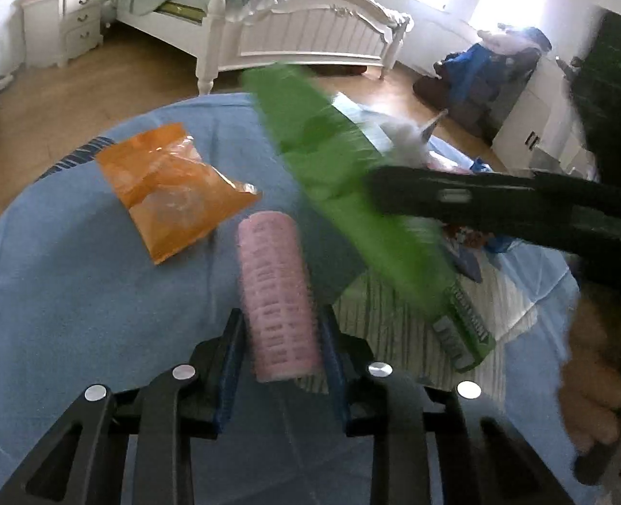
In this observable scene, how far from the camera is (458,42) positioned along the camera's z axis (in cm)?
225.9

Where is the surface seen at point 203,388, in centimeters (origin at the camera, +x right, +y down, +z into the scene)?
(-2.9, 3.8, 7.3)

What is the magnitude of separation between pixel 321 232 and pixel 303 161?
6.0 centimetres

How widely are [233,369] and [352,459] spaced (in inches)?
2.87

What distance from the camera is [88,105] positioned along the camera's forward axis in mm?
1010

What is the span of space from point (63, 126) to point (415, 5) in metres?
3.58

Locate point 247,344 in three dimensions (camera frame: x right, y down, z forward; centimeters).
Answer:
(-2.5, 3.7, 11.3)

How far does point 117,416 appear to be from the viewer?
0.189 feet

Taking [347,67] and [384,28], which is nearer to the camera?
[384,28]

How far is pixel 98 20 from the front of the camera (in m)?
1.27

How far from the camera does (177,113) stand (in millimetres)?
190

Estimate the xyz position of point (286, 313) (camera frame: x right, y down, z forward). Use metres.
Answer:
(-0.009, 0.023, 0.111)

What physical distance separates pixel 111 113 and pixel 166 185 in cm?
134.7

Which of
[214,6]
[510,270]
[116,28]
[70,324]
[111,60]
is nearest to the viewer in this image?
[70,324]

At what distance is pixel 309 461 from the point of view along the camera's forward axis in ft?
0.34

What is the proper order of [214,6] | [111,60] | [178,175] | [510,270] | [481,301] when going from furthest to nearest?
[111,60], [214,6], [510,270], [481,301], [178,175]

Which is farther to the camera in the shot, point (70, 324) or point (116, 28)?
point (116, 28)

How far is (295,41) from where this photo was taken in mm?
1362

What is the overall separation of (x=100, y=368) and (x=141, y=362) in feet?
0.06

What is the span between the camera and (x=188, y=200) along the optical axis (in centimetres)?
13.4

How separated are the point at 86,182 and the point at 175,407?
144 millimetres

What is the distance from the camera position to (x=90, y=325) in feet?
0.33

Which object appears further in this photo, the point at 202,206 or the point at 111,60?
the point at 111,60
